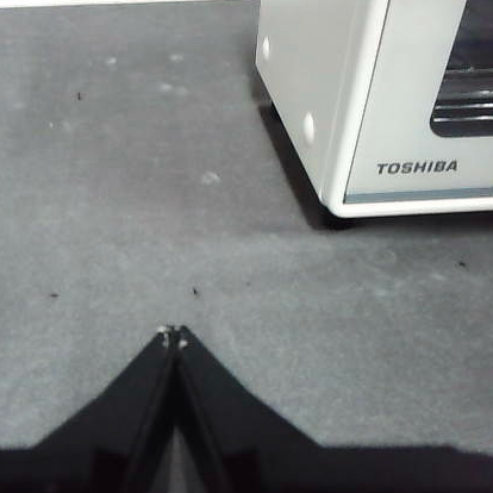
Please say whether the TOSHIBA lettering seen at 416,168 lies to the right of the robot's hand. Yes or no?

yes

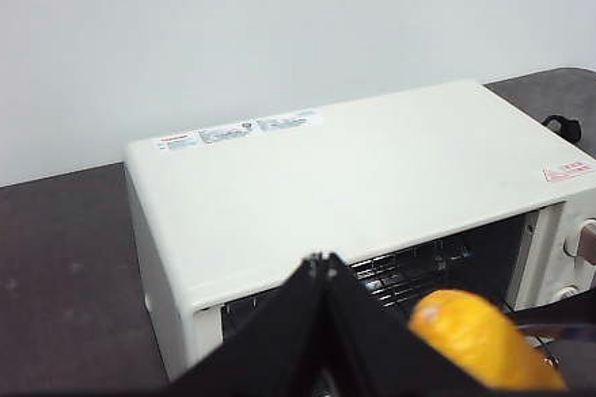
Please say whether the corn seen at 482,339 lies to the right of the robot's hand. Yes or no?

yes

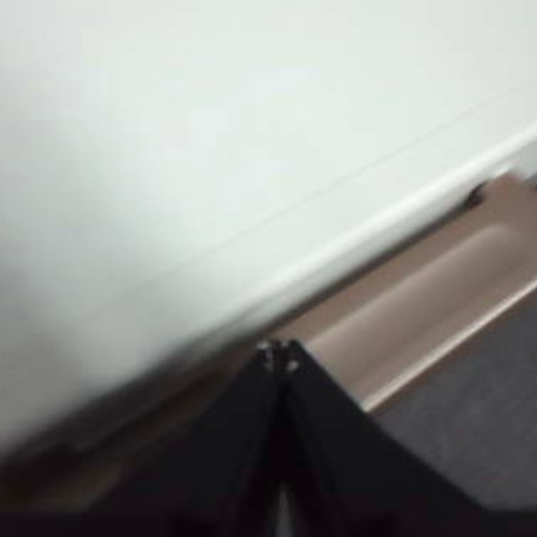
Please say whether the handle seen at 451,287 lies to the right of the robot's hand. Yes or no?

yes

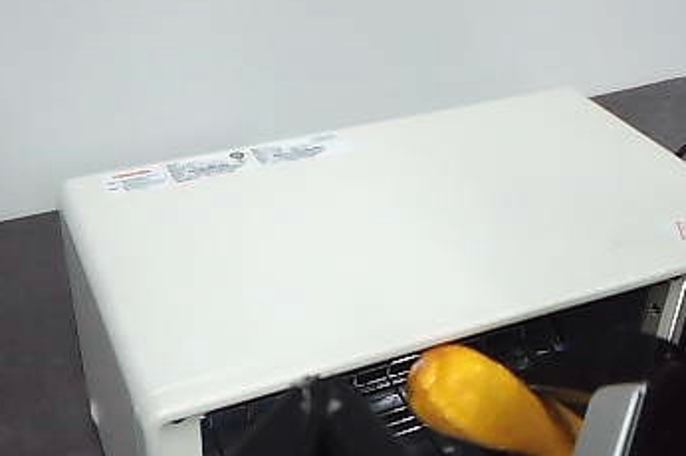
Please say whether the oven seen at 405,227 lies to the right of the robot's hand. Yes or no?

yes

